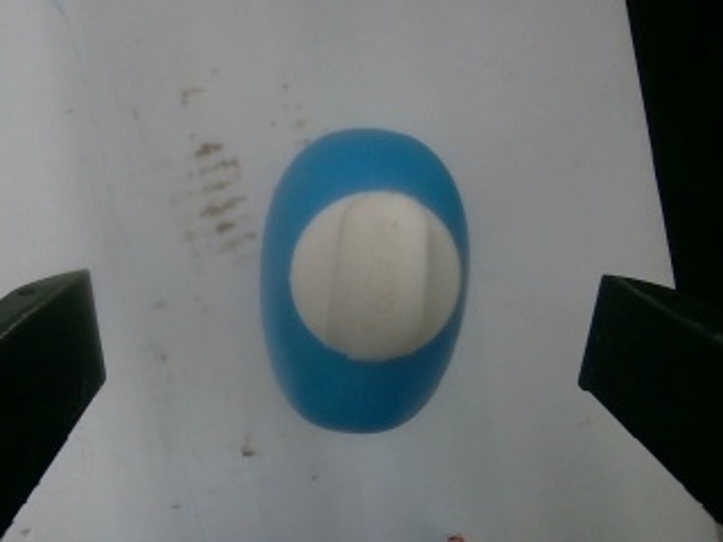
1. The white cap at 376,272 width, in meters? Round it. Just the number.
0.03
2. What distance is the white cap at 376,272 from the camera at, in meters? Round it. Just the number.
0.09
